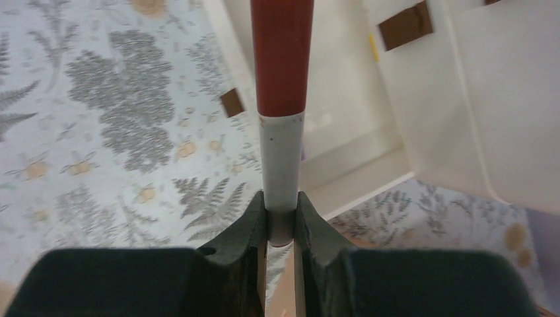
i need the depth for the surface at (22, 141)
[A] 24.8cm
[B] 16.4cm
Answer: A
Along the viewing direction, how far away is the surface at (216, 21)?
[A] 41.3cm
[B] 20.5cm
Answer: B
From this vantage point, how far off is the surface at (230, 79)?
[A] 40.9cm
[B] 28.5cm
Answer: B
